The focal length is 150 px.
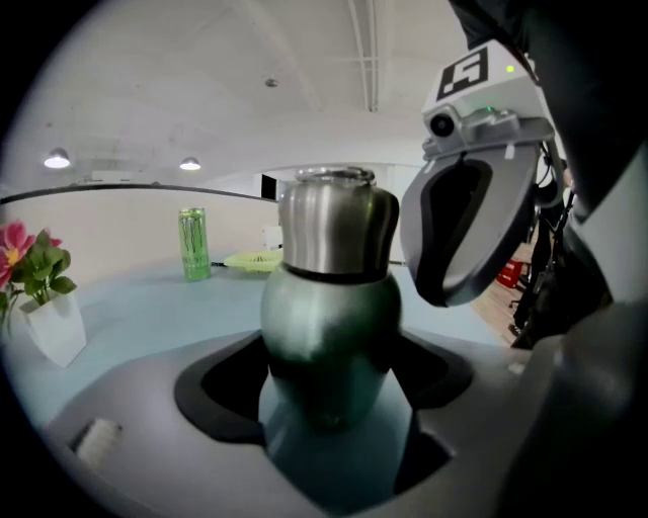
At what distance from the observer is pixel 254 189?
3896mm

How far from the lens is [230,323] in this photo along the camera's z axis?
0.520 feet

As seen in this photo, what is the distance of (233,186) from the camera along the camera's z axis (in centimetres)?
402.1

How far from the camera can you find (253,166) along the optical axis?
11.400 feet

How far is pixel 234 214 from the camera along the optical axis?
685 millimetres

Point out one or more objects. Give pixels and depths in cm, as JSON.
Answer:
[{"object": "travel cup", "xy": [329, 325], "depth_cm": 6.5}]

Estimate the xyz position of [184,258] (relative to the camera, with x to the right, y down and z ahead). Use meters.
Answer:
(-0.278, 0.002, 0.240)

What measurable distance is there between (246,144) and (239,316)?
469.3 cm

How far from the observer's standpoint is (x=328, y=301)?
6.6 cm

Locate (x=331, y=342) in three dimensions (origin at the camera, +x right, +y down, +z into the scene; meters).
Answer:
(0.003, 0.039, 0.065)

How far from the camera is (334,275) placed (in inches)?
2.73

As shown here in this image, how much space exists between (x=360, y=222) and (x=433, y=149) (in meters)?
0.102

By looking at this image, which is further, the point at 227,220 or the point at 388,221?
the point at 227,220

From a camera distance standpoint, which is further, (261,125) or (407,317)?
(261,125)

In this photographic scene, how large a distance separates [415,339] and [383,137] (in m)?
3.805

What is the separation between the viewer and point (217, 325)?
0.151m

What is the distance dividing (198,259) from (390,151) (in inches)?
144.36
